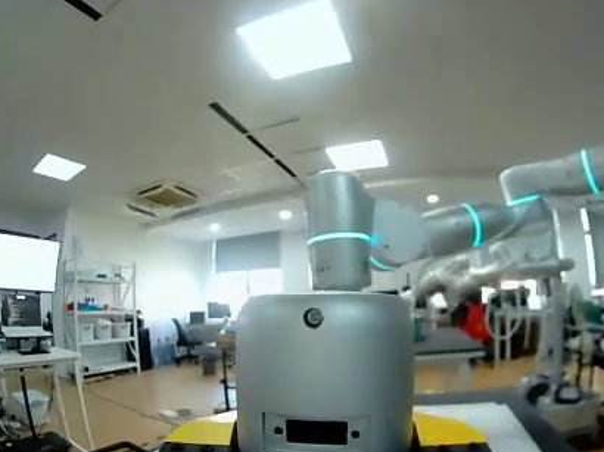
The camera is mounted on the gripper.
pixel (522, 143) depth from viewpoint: 2.79 m
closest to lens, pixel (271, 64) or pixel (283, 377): pixel (283, 377)
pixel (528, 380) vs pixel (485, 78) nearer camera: pixel (528, 380)
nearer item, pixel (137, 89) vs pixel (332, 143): pixel (137, 89)
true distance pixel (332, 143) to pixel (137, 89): 1.99 m
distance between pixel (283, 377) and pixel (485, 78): 2.71 m
